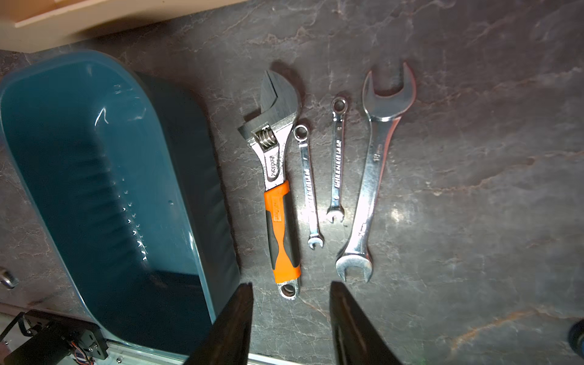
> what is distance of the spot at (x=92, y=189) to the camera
8.9 inches
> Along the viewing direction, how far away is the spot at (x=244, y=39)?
6.4 inches
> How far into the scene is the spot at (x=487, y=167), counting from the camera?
5.7 inches
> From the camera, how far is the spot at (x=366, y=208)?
6.9 inches
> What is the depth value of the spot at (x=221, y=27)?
6.4 inches
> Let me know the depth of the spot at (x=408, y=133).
6.0 inches
